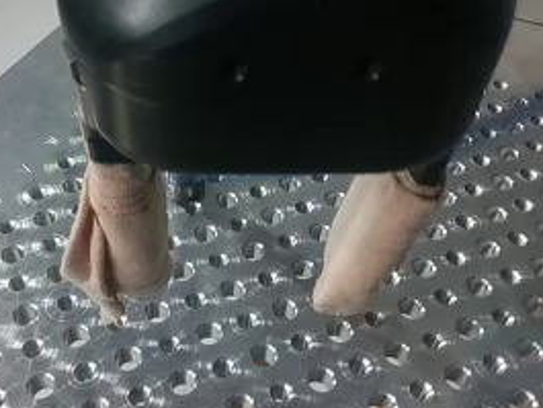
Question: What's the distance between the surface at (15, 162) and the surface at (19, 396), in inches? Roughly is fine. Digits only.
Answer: 4

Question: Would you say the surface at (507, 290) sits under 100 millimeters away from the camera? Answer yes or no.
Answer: no

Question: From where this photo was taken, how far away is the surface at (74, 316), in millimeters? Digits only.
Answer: 205

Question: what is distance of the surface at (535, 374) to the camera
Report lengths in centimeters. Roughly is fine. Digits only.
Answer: 21

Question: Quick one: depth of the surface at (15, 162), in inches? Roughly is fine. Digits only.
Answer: 10

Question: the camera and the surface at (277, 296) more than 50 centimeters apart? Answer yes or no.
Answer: no

